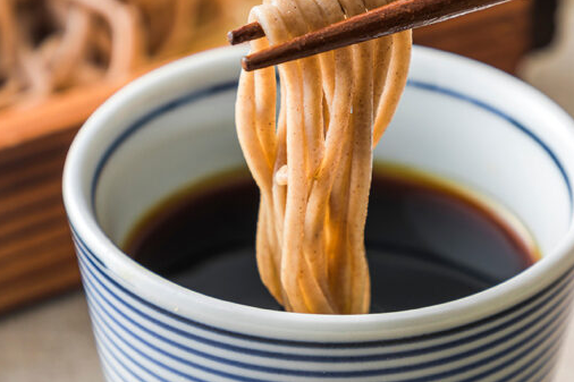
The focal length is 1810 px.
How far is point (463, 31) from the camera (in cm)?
39.6
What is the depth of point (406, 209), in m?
0.317
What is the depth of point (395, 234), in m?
0.314
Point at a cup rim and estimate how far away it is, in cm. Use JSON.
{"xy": [327, 325], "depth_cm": 25.3}
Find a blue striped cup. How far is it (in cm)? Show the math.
Pixel: (329, 373)
Endpoints: (96, 345), (571, 289)
Size in pixels = sqrt((571 - 96)^2 + (345 - 289)^2) = 478 px
True size: about 7.2 cm
Depth = focal length * true size / size in pixels = 1810 * 7.2 / 478 = 27.3 cm
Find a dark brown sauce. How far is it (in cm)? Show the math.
Pixel: (396, 243)
Endpoints: (128, 239), (532, 249)
Size in pixels = sqrt((532 - 128)^2 + (249 - 239)^2) = 404 px
True size: about 6.9 cm
Depth = focal length * true size / size in pixels = 1810 * 6.9 / 404 = 30.9 cm
